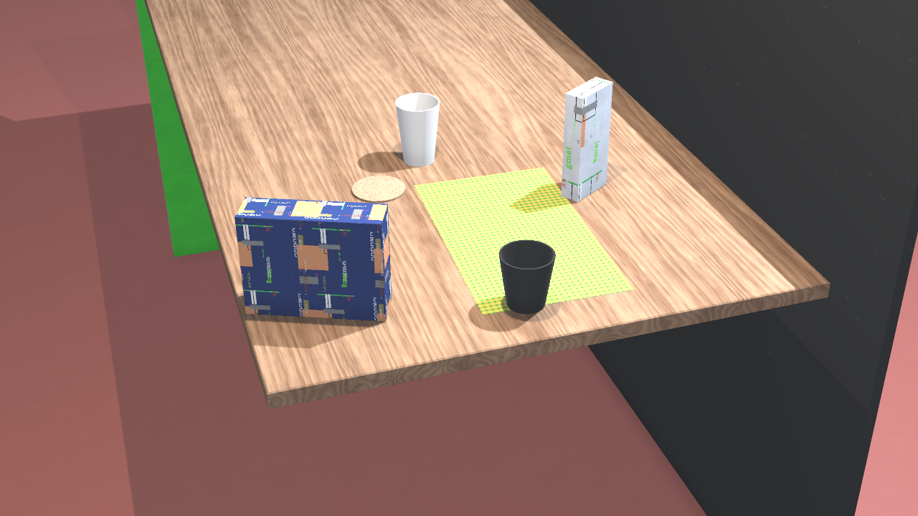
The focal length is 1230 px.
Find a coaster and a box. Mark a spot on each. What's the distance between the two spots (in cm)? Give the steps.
Coaster: pixel (379, 189), depth ≈ 213.4 cm
Box: pixel (315, 258), depth ≈ 175.5 cm
Gap across the image ≈ 13.7 cm
Depth gap = 213.4 − 175.5 = 37.9 cm
Distance = √(gap across the image² + depth gap²) = √(13.7² + 37.9²) = 40.3 cm
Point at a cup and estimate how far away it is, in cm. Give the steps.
Location: (418, 127)
Edges: (417, 93), (417, 166)
Size in the image = 166 − 93 = 73 px
Actual size ≈ 13.2 cm
Depth = focal length × actual size / size in the image = 1230 × 13.2 / 73 = 222.4 cm
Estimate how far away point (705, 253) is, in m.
1.957
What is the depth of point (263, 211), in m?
1.744
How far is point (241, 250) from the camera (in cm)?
176.1
